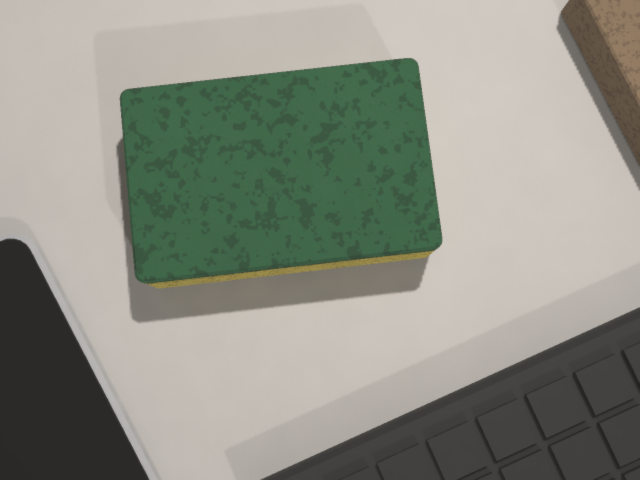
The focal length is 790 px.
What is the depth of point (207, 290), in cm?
29.7
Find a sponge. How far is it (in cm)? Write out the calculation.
Location: (279, 173)
Endpoints: (127, 190), (430, 156)
Apparent span = √((430 − 127)² + (190 − 156)²) = 305 px
Actual span ≈ 10.5 cm
Distance = focal length × actual span / apparent span = 790 × 10.5 / 305 = 27.2 cm
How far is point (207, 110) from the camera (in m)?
0.276
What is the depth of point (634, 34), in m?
0.288
